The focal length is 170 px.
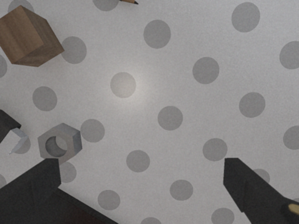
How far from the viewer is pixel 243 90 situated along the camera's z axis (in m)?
0.161

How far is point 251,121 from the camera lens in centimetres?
16.6

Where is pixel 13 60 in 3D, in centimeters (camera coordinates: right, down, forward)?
(-10.3, -3.9, 13.2)

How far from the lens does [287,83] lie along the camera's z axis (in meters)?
0.158

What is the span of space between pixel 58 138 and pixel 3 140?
0.150 feet

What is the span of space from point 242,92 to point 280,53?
0.152 ft

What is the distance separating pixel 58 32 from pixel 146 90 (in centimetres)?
9.4

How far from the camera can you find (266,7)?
148mm

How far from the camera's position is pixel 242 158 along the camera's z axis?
0.565ft

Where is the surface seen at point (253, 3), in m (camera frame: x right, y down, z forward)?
(0.088, -0.092, 0.148)

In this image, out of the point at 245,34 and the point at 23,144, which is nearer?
the point at 245,34

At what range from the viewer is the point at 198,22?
15.2cm

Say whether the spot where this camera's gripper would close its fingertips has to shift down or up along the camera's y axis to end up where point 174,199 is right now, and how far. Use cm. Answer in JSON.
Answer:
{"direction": "down", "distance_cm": 5.6}

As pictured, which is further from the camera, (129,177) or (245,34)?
(129,177)

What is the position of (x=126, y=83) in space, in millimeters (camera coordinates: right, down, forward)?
(-22, -27, 163)

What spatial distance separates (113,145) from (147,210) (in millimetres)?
80

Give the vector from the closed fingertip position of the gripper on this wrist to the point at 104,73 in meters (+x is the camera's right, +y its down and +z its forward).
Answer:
(-0.036, -0.072, 0.055)

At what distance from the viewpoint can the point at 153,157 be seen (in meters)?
0.175

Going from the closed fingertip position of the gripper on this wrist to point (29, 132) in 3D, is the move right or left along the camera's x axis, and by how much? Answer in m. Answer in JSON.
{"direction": "left", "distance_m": 0.114}

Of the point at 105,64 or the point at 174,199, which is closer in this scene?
the point at 105,64

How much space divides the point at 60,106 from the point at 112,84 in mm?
56

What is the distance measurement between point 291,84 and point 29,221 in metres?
0.292

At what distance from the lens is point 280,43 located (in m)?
0.153

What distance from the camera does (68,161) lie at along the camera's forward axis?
178 millimetres

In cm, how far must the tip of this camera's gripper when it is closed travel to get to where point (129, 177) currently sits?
8.0
